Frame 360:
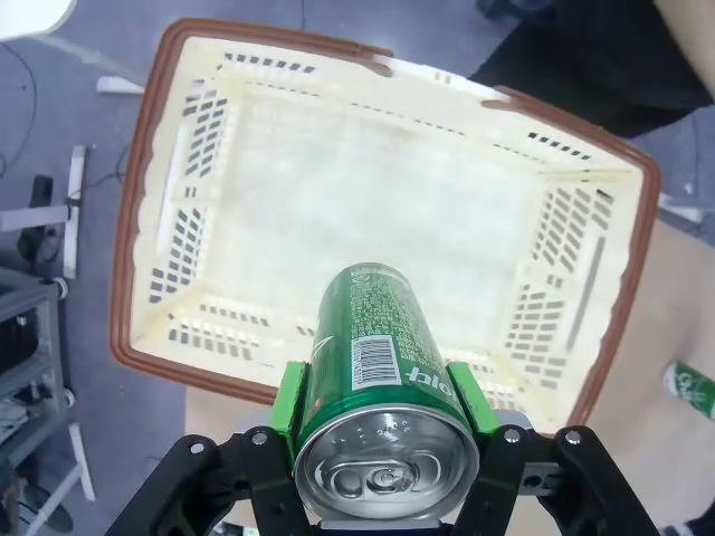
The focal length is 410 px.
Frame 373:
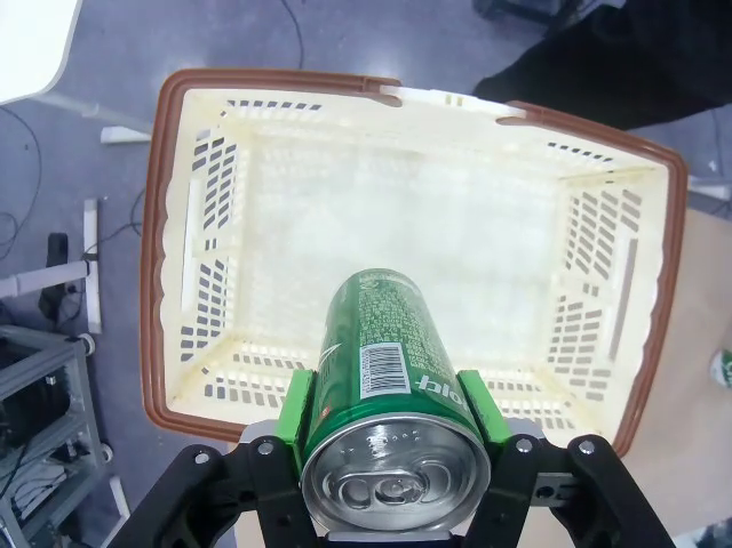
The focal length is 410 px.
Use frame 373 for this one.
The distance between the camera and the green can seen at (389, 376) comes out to 0.11 m.
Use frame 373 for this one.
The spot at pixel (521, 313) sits 0.46 m from the camera.
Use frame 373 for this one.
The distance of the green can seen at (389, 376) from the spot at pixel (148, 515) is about 0.07 m.
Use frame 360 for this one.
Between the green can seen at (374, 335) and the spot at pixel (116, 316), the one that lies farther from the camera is the spot at pixel (116, 316).
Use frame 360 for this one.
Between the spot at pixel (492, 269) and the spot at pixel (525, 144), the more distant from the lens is the spot at pixel (492, 269).
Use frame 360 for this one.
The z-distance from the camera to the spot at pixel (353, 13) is 1.19 m.
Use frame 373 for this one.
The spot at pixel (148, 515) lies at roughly 0.07 m from the camera.
